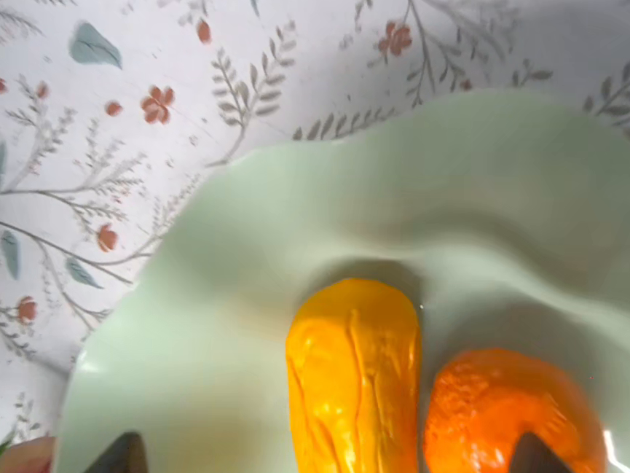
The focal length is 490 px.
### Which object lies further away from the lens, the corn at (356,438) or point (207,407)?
That's point (207,407).

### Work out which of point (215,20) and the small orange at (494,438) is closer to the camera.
The small orange at (494,438) is nearer the lens.

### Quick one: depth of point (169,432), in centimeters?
It's roughly 17.2 cm from the lens.

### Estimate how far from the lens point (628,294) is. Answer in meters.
Maybe 0.136 m.

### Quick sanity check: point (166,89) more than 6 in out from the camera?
Yep.

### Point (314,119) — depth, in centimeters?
19.6 cm or so.

